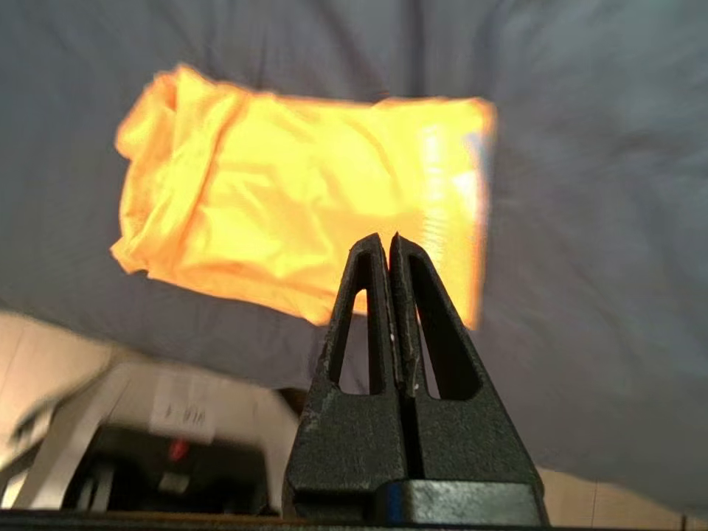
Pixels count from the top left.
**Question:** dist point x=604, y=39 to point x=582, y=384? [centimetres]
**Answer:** 31.3

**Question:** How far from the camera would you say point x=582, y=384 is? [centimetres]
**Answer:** 37.3

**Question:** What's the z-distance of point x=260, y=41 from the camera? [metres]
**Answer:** 0.469

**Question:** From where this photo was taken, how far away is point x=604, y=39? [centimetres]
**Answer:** 44.0

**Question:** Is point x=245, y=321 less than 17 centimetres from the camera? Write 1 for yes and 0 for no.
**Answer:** 0

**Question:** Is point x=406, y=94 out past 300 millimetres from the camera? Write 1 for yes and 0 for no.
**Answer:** 1

